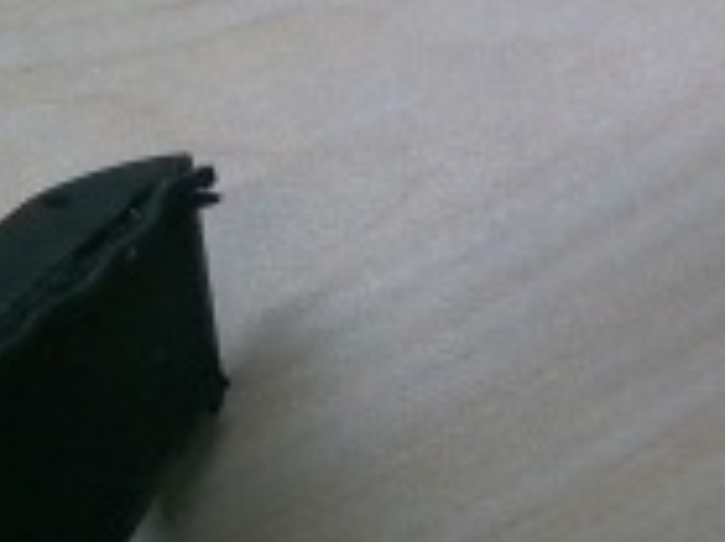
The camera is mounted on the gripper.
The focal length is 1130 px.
Where along the depth axis is point 247,91, counting from the camera?
116 millimeters

From this vantage point, how far off is point 221,388?
104 millimeters

Please compute the straight-line distance between point 534,273 and point 221,388.
29 millimeters

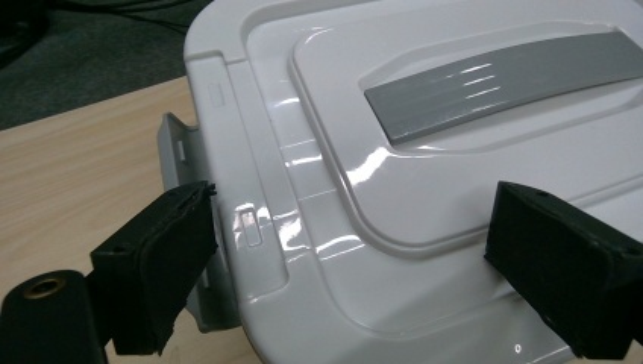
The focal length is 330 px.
Where along the depth axis is point 35,102, counting from the camera?
1050 millimeters

From this vantage point, how far off is point 88,25?
1237 millimeters

Please compute the straight-line distance between point 58,43 and point 35,102.
282 millimeters

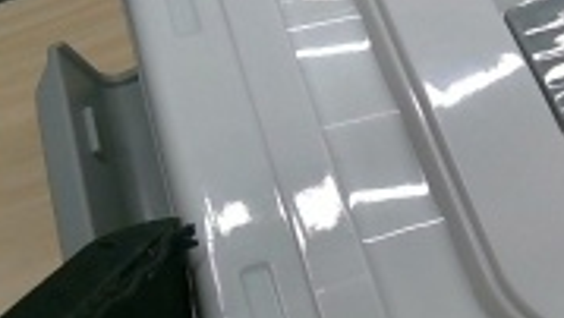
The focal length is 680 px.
Where along the depth axis is point 26,86, counting from the camera?
285 millimeters

From this vantage point, how far off is point 212,303?
95 millimeters

Please compute the straight-line distance between point 29,124 and point 212,303.
200 millimeters

